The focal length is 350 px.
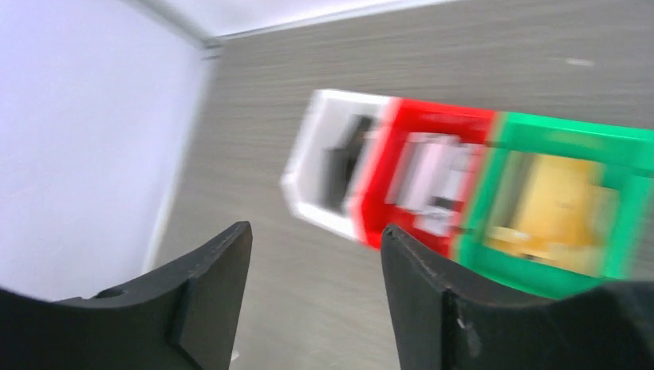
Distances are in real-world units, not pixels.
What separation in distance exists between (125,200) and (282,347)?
1.741 ft

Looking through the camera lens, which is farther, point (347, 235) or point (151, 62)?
point (151, 62)

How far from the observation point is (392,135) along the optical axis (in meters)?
0.418

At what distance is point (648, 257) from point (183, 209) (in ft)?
2.401

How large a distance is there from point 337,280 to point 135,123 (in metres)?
0.605

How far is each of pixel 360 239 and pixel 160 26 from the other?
2.313 feet

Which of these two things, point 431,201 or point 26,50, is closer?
point 431,201

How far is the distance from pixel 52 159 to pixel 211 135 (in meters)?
0.308

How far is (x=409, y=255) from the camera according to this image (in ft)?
0.344

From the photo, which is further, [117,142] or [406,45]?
[117,142]

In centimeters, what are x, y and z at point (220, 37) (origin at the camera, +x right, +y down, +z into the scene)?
(-25.5, -35.2, 82.0)

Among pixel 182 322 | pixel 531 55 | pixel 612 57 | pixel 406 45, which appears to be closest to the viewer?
pixel 182 322

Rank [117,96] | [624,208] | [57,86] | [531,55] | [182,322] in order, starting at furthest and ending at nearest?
[117,96]
[57,86]
[531,55]
[624,208]
[182,322]

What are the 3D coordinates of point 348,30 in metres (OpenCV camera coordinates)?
(0.037, -0.263, 0.589)

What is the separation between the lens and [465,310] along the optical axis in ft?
0.213

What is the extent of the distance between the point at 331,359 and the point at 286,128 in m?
0.377

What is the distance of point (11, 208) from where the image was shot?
0.624 m

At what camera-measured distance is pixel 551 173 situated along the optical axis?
35.5 cm

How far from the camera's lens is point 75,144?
27.14 inches

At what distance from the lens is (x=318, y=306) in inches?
19.31

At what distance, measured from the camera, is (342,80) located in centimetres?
56.9

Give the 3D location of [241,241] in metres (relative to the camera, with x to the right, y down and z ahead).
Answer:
(-0.033, 0.022, 0.133)

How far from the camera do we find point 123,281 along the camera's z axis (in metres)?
0.808
